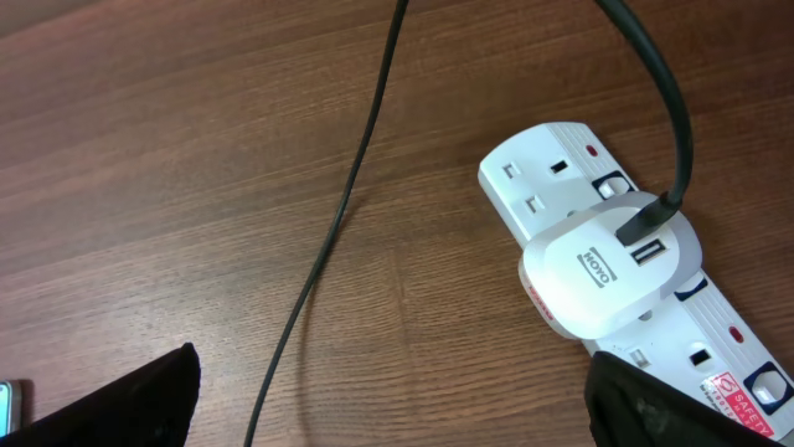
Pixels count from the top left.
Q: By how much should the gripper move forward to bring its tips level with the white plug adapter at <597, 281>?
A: 2.7 inches
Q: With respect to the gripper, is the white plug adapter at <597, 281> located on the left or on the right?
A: right
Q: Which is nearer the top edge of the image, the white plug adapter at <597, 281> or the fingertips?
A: the white plug adapter at <597, 281>
